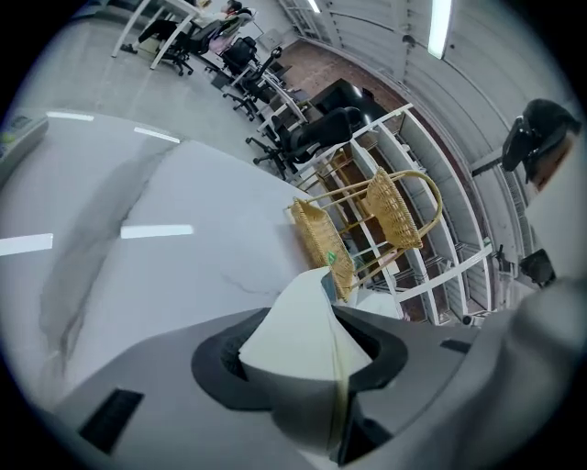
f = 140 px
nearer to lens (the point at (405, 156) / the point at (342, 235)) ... the point at (405, 156)
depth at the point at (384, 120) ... 1.2 m
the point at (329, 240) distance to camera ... 0.4 m
